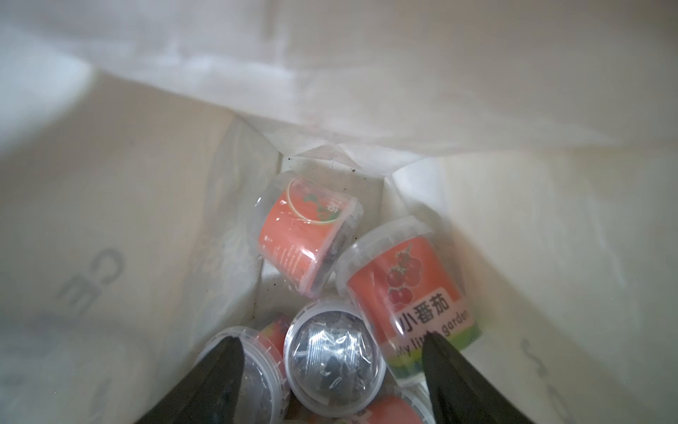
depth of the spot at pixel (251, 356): 14.5 centimeters
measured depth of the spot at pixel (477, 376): 7.0 centimeters
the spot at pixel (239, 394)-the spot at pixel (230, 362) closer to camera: the spot at pixel (230, 362)
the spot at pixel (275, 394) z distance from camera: 14.3 centimeters
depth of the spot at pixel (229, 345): 8.5 centimeters
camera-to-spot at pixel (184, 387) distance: 6.6 centimeters
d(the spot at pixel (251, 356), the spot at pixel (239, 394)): 2.5 centimeters
